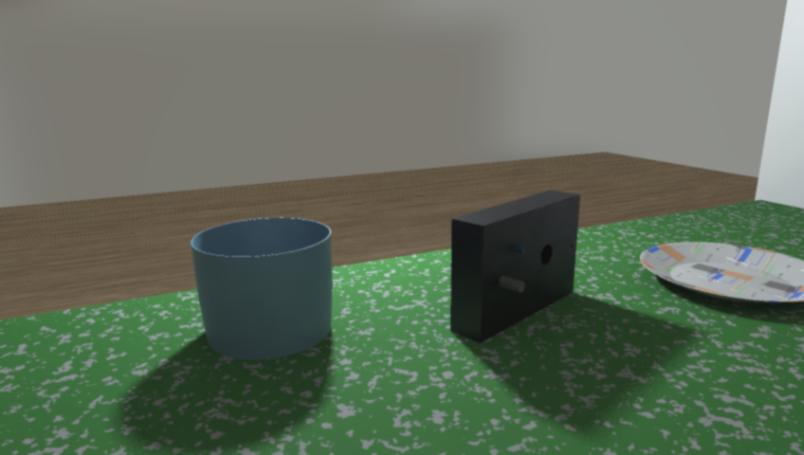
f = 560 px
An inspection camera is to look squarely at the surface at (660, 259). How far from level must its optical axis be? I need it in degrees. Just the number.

65

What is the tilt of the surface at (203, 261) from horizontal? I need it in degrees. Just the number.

90

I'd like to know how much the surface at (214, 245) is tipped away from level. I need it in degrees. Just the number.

90

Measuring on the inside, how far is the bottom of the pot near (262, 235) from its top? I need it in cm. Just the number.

11

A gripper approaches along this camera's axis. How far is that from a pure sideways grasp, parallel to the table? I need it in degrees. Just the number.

16

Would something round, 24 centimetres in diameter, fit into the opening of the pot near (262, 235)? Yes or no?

no

